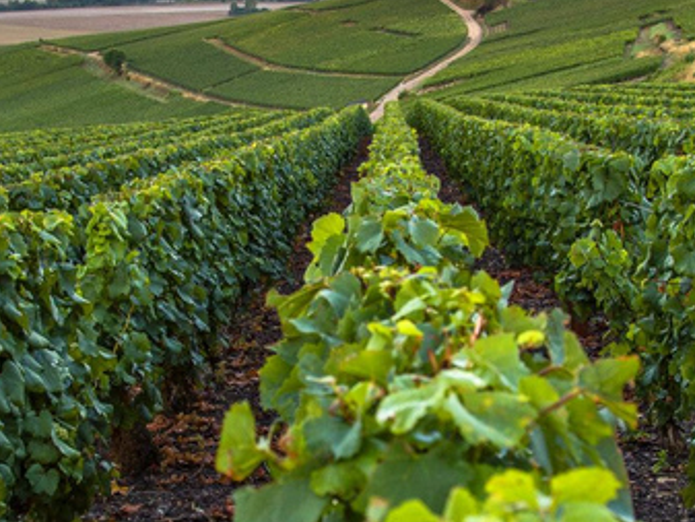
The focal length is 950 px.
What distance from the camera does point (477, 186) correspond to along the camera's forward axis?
20362 mm

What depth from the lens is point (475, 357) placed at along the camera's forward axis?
2.14 metres

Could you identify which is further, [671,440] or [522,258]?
[522,258]

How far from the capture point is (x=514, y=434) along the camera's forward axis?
1847 mm

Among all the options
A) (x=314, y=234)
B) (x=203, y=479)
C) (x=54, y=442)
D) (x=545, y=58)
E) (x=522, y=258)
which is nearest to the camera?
(x=314, y=234)

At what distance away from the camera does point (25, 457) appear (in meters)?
5.62

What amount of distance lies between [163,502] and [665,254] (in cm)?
449

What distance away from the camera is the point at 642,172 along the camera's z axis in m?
11.6

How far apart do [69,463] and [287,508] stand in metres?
4.16

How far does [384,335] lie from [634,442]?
6.57 metres

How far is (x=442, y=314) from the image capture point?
274cm

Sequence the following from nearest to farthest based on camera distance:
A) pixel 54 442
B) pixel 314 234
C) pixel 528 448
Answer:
1. pixel 528 448
2. pixel 314 234
3. pixel 54 442

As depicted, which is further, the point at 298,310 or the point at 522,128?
the point at 522,128

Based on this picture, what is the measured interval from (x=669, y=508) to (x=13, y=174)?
14.2m

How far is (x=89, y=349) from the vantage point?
6.56 meters

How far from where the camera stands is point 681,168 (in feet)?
24.5

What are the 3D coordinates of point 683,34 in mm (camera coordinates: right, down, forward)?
(24144, -16484, 71574)

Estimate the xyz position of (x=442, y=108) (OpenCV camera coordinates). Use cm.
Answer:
(368, -605, 3813)

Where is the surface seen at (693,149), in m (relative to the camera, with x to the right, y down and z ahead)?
(4.19, -1.37, 12.08)

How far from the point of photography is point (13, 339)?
18.2 ft

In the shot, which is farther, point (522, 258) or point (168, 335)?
point (522, 258)

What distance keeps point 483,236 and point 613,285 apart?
5.20 meters

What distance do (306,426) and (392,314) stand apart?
104 cm
